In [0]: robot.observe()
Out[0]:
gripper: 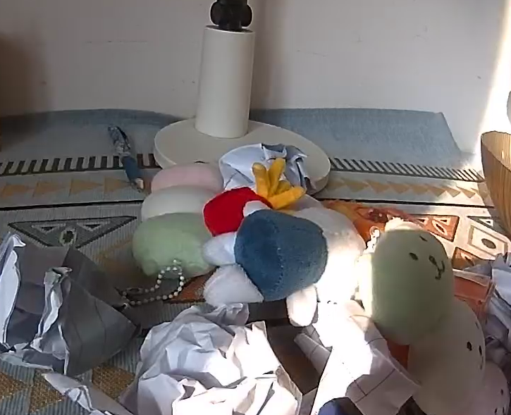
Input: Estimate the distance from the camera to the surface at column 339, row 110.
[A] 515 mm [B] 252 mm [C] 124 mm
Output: A
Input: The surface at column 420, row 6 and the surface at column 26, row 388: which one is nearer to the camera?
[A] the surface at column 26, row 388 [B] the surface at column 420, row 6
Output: A
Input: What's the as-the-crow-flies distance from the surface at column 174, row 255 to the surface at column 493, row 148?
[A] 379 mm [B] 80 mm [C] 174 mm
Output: A
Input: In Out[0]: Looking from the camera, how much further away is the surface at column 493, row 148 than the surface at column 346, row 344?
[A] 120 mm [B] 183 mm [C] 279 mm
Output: C
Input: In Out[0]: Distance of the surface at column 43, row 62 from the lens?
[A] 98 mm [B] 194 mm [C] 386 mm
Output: C
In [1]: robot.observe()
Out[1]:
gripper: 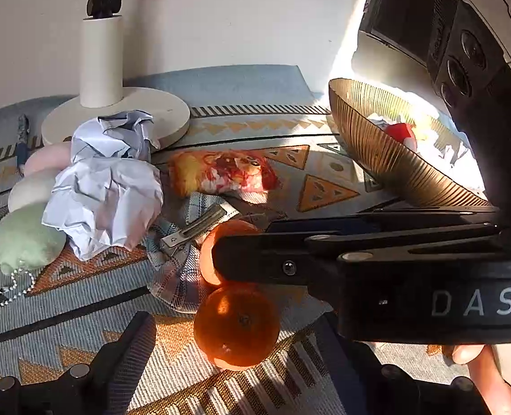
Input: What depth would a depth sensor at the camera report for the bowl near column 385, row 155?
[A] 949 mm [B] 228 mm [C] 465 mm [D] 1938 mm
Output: B
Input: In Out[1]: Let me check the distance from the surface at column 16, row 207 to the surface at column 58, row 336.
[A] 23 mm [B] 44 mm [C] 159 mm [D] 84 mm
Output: D
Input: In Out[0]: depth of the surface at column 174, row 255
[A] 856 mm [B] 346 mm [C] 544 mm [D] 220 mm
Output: D
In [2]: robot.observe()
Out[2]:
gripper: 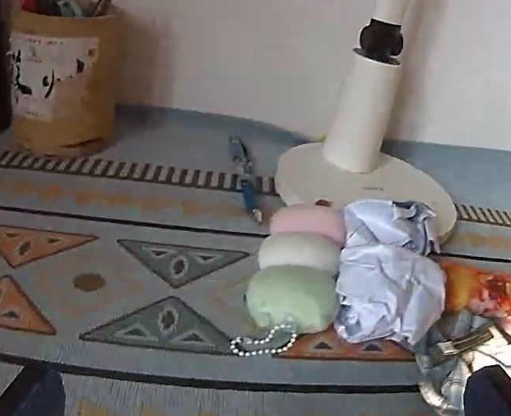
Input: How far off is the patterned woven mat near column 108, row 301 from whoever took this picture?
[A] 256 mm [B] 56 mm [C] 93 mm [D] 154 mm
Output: A
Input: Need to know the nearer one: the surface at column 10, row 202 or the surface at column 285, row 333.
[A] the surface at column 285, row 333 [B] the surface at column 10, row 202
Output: A
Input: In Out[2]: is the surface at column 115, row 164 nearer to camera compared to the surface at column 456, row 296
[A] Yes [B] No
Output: B
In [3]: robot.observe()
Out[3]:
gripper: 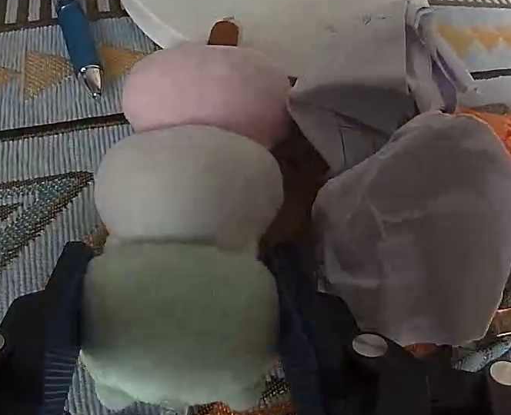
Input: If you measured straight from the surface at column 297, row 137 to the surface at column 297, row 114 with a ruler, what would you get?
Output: 14 mm
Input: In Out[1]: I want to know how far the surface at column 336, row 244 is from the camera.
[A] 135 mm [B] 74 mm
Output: B
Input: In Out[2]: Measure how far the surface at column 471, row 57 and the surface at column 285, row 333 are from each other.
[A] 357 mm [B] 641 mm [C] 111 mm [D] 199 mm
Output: A
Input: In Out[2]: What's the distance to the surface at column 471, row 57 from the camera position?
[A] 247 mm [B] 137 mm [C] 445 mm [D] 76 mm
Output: C
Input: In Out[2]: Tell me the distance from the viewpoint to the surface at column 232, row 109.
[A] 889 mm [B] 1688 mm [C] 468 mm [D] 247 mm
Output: C
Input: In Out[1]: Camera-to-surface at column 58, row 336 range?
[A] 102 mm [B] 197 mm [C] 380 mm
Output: A
